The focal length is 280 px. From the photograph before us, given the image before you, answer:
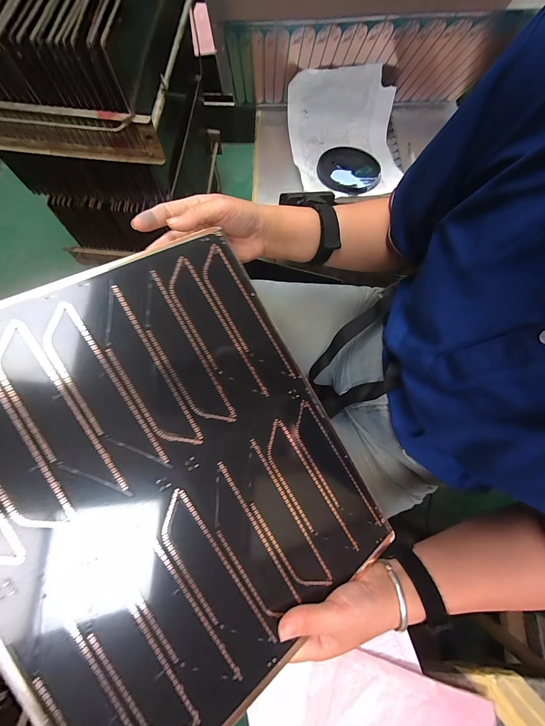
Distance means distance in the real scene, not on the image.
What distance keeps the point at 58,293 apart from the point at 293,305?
0.36 meters

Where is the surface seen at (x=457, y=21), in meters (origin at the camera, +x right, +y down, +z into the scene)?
(0.270, -0.499, 0.402)

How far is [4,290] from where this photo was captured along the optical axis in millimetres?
1032

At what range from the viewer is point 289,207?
1.093 ft

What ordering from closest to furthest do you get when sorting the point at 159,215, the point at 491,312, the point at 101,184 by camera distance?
the point at 491,312, the point at 159,215, the point at 101,184

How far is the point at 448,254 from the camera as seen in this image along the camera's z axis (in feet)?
0.75

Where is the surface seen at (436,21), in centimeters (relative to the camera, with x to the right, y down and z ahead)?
(23.7, -49.7, 40.0)

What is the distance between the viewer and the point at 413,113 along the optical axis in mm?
626

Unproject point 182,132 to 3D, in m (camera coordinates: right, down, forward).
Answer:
(-0.360, -0.923, 1.107)

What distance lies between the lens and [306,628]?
0.813ft

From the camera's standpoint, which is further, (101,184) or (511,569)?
(101,184)

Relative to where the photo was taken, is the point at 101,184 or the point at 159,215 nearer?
the point at 159,215

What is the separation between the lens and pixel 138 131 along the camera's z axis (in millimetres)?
513

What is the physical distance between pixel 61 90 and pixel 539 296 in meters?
0.72

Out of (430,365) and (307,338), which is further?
(307,338)

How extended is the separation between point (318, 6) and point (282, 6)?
0.254 feet

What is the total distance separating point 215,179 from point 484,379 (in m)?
1.23

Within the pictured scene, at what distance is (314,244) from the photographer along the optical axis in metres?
0.35

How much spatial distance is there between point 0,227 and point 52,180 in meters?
0.76

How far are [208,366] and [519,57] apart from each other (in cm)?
29.4

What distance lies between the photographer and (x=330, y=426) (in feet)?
1.00

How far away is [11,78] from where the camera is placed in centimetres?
45.3

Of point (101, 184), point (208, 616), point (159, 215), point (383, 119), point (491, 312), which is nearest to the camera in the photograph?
point (491, 312)
